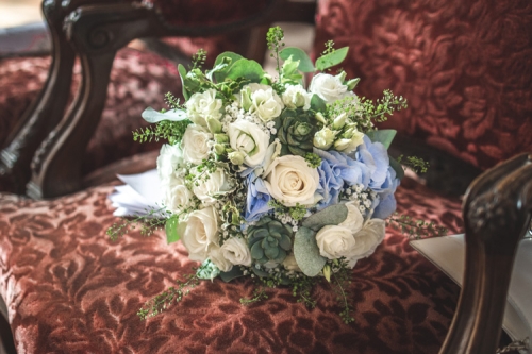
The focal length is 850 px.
Prompt: Depth comparison between the green foliage cluster @ <140, 220> and the eucalyptus leaf @ <308, 252>: which is farther?
Response: The green foliage cluster

Prompt: Jaw opening for the white rose @ <199, 233>?
Response: 0.054 m

Prompt: Grasp planning: width of the seeded eucalyptus sprig @ <276, 44>?
Response: 0.017 m

